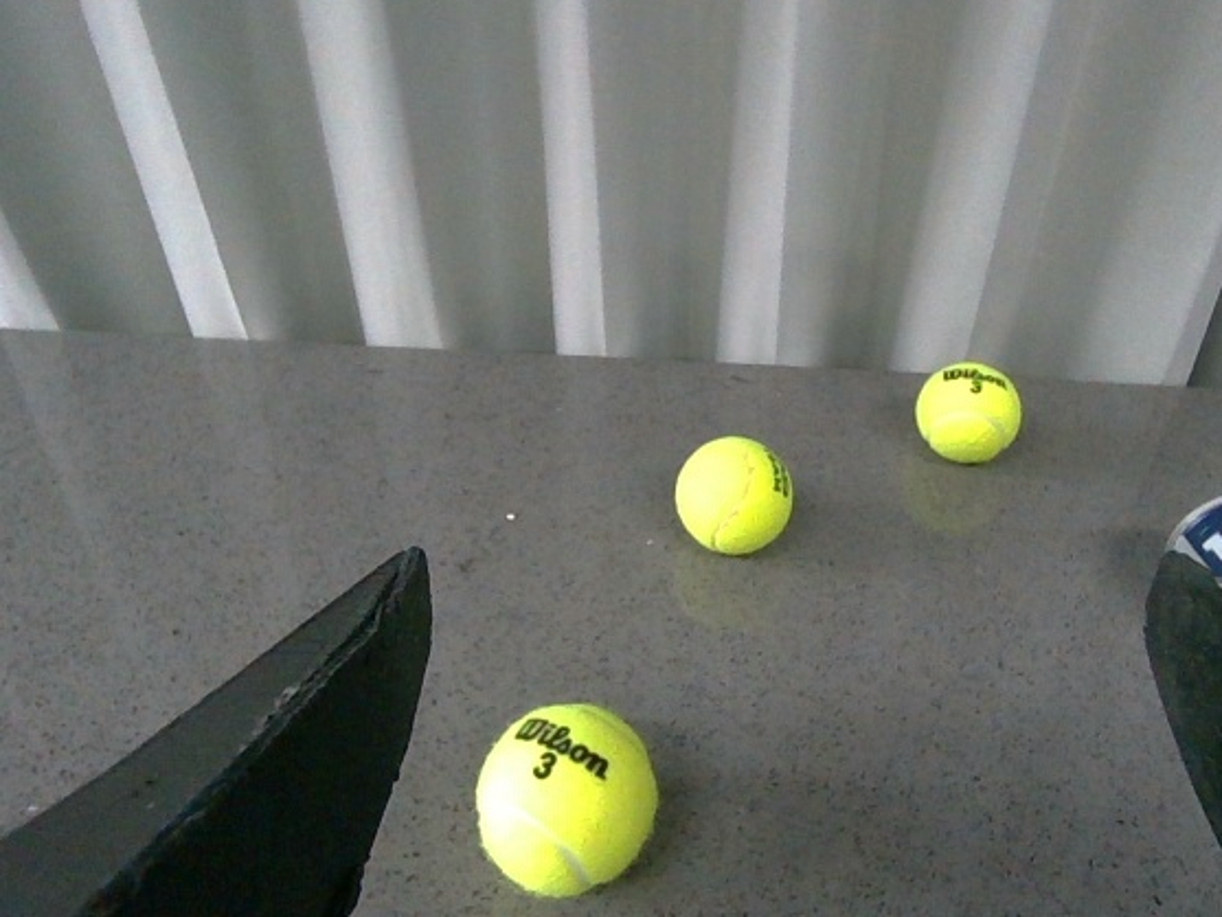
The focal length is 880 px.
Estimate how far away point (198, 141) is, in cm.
61.6
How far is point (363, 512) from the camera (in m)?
0.53
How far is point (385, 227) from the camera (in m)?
0.65
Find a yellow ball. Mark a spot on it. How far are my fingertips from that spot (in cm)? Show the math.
Where the fingertips would meet: at (777, 587), depth: about 10.2 cm
Yellow ball: at (567, 790), depth: about 31.2 cm
Forward = object depth - fingertip depth = 31.2 - 10.2 = 21.0 cm
Right of the fingertips: about -5.7 cm
Down from the fingertips: about 11.8 cm
Total distance = sqrt(forward^2 + right^2 + down^2) = sqrt(21.0^2 + (-5.7)^2 + 11.8^2) = 24.8 cm
